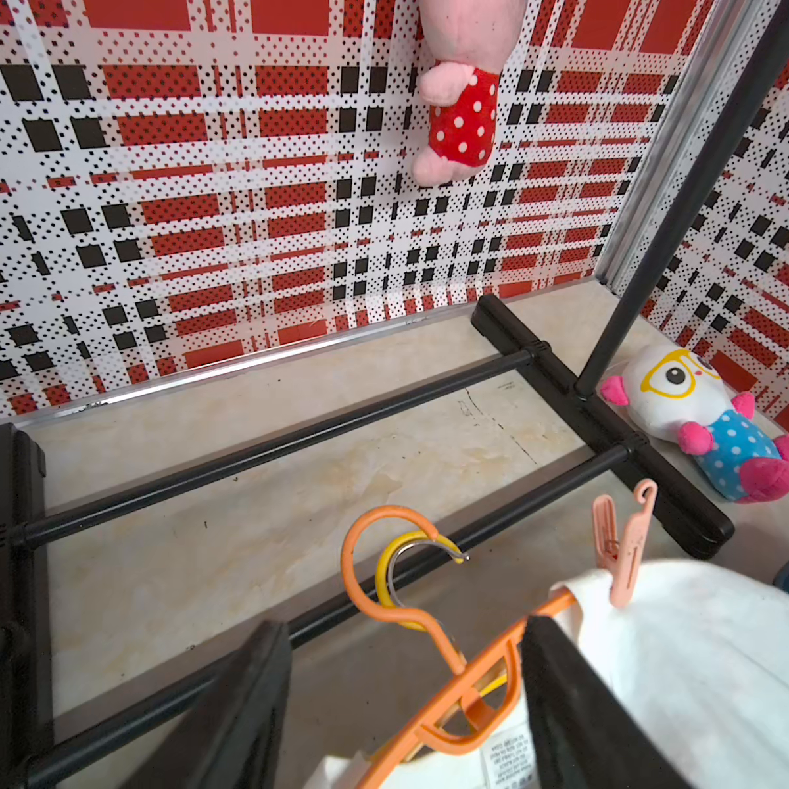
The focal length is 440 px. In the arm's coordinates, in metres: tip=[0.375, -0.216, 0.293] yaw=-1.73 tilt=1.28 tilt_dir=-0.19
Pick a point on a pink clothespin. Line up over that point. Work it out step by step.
Pink clothespin: pixel (617, 549)
Spot straight below the gripper: (365, 764)
Offset right in the picture: about 0.143 m
Offset up in the picture: about 0.097 m
Picture right, in the arm's axes = (cos(yaw), sin(yaw)) = (cos(-1.73), sin(-1.73)) = (-0.159, -0.987)
Picture up, in the arm's axes = (-sin(yaw), cos(yaw)) = (0.987, -0.159)
Move = offset right * picture right + offset up * picture up = 0.143 * (-0.159, -0.987) + 0.097 * (0.987, -0.159) = (0.073, -0.157) m
Target = tip + move = (0.375, -0.216) + (0.073, -0.157) = (0.448, -0.373) m
Distance to move = sqrt(0.073^2 + (-0.157)^2) = 0.173 m
Lined up already (within 0.02 m)? 0.173 >= 0.02, so no
